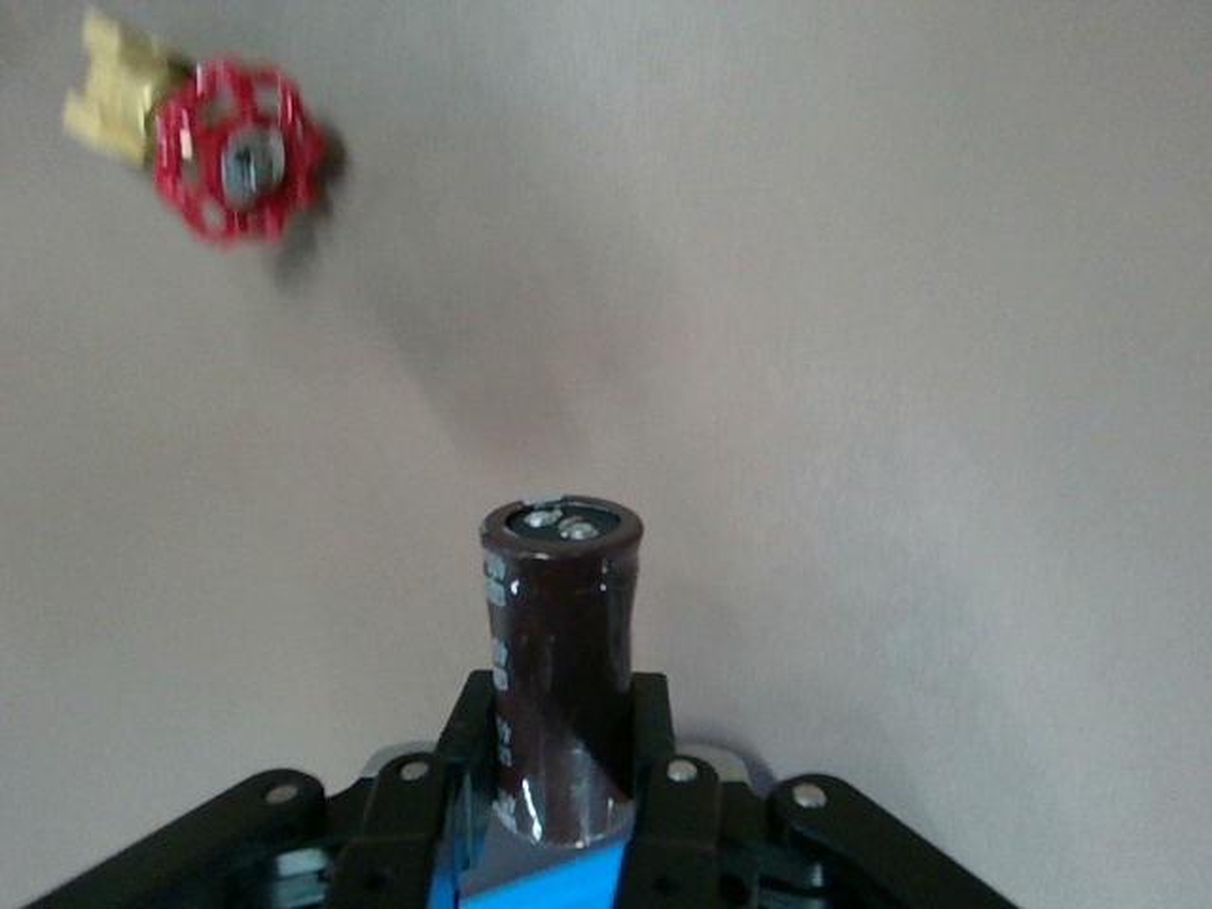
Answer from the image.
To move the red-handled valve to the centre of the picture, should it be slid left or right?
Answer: right
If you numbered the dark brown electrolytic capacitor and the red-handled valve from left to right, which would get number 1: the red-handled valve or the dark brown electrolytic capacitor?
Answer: the red-handled valve
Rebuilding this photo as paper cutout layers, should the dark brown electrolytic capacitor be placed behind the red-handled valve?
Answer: no
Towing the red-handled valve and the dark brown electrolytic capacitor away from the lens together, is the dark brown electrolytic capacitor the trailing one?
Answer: yes
